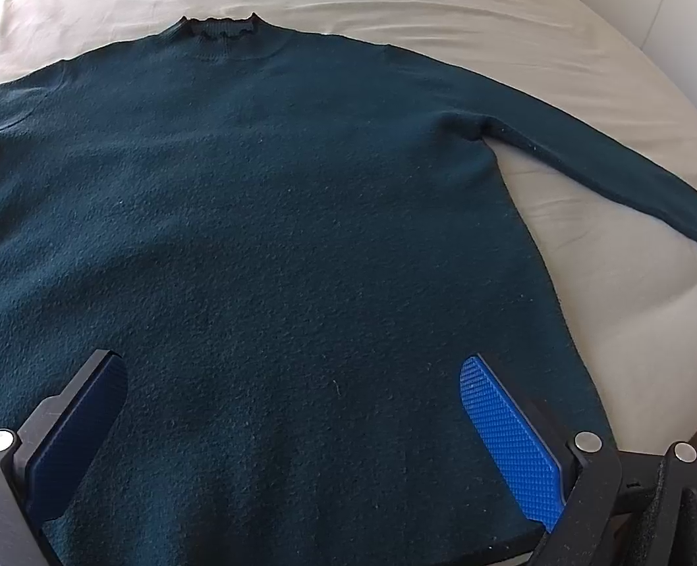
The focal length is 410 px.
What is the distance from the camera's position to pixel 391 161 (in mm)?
353

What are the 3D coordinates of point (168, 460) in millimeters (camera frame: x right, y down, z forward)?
(-99, 105, 203)

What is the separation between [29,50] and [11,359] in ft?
1.618

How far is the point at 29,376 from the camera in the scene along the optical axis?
19.9 centimetres

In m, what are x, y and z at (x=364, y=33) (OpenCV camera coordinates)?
(0.030, -0.323, 0.464)

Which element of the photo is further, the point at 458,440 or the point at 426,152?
the point at 426,152

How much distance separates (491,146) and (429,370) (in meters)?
0.261

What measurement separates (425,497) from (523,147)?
1.172 feet

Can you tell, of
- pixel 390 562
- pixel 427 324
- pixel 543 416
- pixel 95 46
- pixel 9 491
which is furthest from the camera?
pixel 95 46

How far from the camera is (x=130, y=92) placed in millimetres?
341

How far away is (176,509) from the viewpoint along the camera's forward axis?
7.31 inches

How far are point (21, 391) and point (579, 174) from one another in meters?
0.531

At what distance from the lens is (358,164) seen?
346 millimetres

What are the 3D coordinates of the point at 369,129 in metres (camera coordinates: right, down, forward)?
(0.023, -0.146, 0.372)

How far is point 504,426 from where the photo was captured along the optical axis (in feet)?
0.308

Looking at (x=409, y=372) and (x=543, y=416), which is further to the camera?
(x=409, y=372)

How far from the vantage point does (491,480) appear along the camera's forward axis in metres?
0.224

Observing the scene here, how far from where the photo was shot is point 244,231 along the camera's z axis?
29.4 centimetres

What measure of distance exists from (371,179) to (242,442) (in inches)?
9.13

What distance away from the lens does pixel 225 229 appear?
291 millimetres

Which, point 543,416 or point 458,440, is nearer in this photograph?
point 543,416

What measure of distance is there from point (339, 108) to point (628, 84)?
1.765 ft

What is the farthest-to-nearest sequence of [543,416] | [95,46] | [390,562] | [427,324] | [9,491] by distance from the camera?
[95,46] → [427,324] → [390,562] → [543,416] → [9,491]
